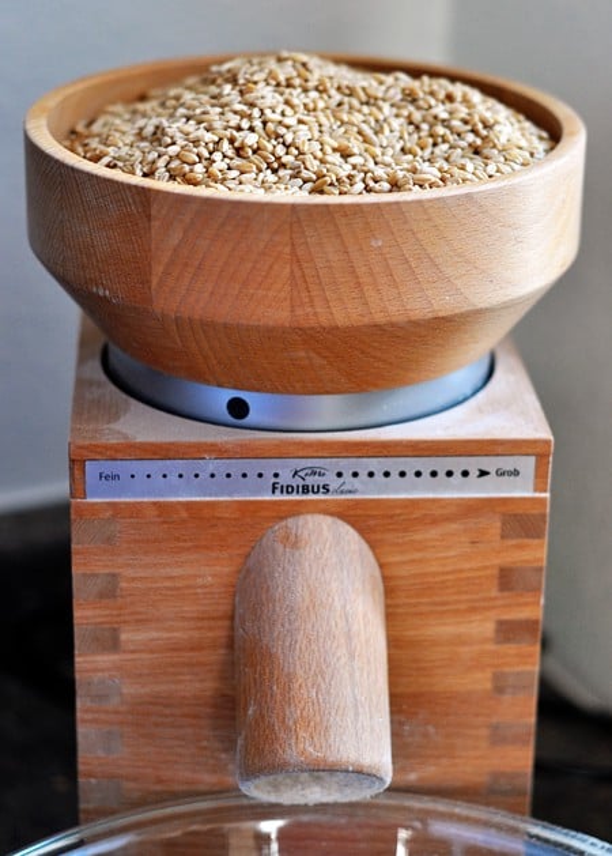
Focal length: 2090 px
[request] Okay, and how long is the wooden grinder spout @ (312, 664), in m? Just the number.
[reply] 0.097
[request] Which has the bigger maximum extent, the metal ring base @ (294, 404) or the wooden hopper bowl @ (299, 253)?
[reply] wooden hopper bowl
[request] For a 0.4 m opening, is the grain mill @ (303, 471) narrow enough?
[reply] yes
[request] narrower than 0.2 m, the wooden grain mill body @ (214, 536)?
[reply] yes
